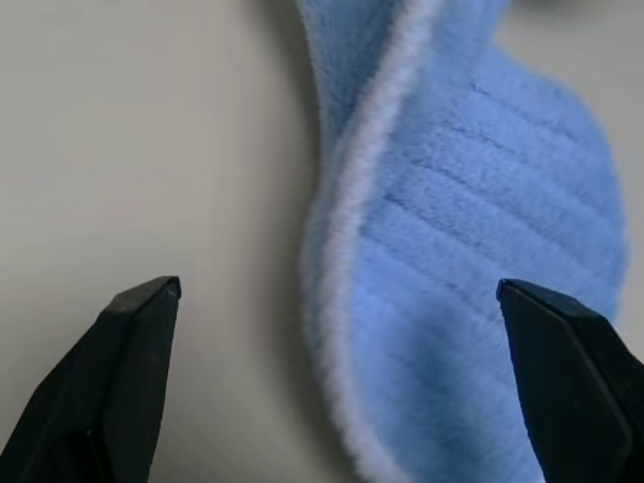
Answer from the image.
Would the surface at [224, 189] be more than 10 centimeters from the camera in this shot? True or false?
true
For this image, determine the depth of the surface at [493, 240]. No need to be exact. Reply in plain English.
16 centimeters, roughly.
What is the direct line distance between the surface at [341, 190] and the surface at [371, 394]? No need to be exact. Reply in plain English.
I'd say 5 centimeters.
